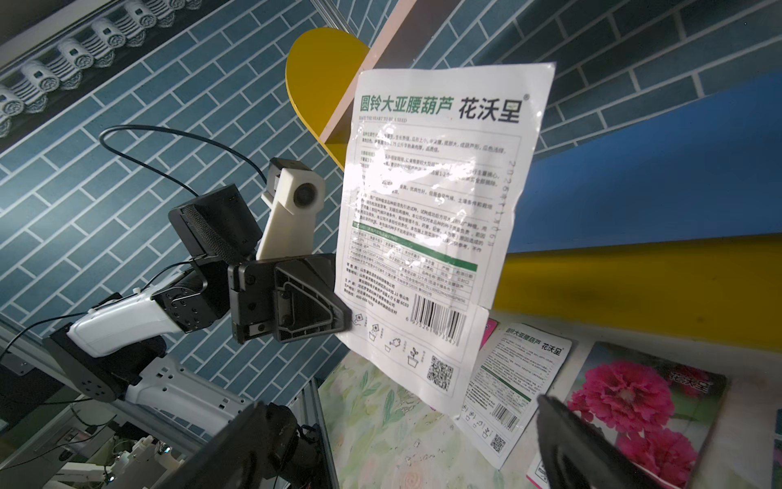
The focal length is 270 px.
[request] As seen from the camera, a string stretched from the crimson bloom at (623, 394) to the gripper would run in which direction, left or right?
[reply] left
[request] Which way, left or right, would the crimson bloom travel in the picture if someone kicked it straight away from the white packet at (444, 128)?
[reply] right
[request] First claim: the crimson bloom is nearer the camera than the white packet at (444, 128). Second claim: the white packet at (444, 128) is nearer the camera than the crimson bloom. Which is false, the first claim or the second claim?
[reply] the first claim
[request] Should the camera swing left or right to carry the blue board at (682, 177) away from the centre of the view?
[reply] left
